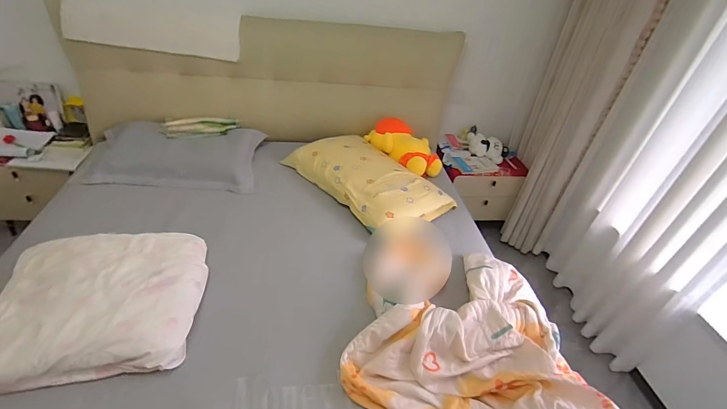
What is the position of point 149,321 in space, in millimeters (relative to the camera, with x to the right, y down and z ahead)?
(-549, 300, 923)

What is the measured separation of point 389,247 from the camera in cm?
123.8

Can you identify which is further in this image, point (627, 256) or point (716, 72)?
point (627, 256)

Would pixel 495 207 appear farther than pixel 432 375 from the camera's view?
Yes

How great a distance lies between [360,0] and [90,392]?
2.026 metres

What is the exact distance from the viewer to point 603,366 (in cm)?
169.7

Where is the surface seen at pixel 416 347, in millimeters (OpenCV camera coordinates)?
(142, 383, 964)

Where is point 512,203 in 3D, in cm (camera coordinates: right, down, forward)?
(86.0, -0.7, 207.8)

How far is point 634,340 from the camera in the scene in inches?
60.83

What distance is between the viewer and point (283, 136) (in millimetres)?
1963

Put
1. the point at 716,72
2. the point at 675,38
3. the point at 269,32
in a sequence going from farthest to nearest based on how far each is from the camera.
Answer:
the point at 269,32 > the point at 675,38 > the point at 716,72

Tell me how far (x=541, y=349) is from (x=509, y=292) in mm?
250

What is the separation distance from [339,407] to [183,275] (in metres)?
0.576

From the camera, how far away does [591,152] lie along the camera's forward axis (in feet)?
5.676

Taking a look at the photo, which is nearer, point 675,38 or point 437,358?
point 437,358

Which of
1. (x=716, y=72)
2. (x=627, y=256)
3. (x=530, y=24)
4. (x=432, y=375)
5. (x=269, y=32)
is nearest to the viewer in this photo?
(x=432, y=375)

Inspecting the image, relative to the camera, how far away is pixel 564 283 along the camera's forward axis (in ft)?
6.261

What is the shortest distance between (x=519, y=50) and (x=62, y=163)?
239.2cm

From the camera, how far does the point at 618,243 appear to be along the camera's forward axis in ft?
5.143

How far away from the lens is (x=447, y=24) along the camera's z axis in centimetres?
210.9

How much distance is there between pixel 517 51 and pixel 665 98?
0.814m

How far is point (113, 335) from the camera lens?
34.88 inches

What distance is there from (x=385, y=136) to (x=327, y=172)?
351mm
